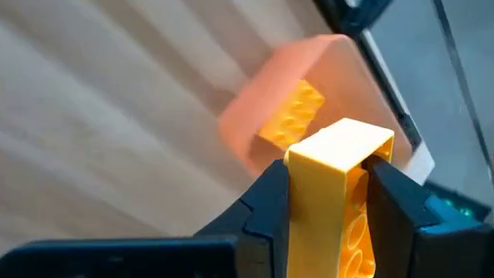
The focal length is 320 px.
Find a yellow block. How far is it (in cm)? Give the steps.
Position in the image: (286, 125)
Edge pixels: (273, 143), (315, 89)
Apparent size = sqrt((315 - 273)**2 + (143 - 89)**2) = 68 px
Actual size ~ 6.5 cm
Distance from the camera = focal length * actual size / apparent size = 320 * 6.5 / 68 = 30.6 cm
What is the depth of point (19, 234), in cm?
20.4
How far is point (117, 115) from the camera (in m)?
0.224
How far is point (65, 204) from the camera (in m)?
0.216
